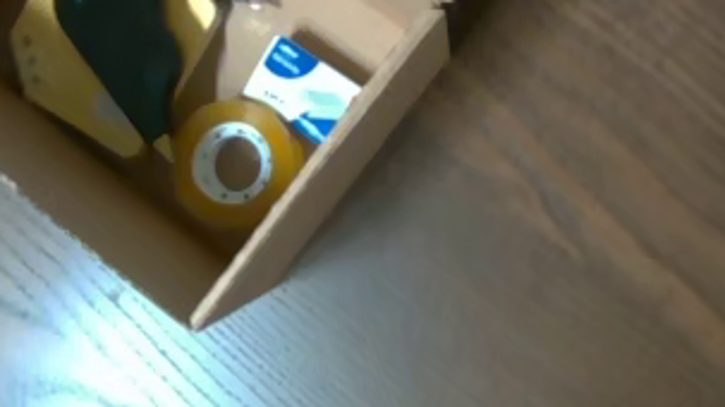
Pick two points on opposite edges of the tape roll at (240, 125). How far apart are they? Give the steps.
True size ≈ 5.7 cm
Opposite edges: (190, 212), (271, 111)
Size in the image = √((271 - 190)² + (212 - 111)²) = 129 px
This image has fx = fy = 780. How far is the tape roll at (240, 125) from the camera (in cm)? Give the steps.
Distance = focal length × true size / size in the image = 780 × 5.7 / 129 = 34.5 cm
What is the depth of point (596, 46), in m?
0.33
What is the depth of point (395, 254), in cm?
34.7
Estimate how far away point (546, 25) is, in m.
0.33
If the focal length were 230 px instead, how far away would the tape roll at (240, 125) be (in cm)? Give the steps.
Distance = focal length × true size / size in the image = 230 × 5.7 / 129 = 10.2 cm
